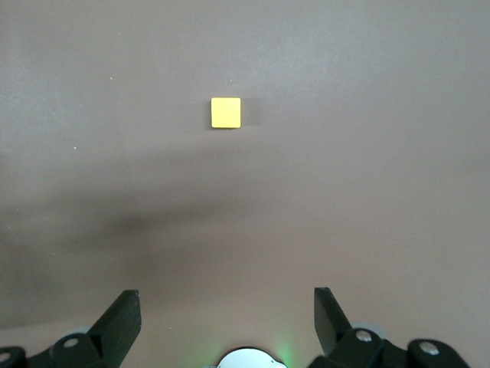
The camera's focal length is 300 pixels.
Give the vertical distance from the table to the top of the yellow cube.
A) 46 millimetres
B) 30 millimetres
B
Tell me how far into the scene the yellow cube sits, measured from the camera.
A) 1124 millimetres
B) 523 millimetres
B
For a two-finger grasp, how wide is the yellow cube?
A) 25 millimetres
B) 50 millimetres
B
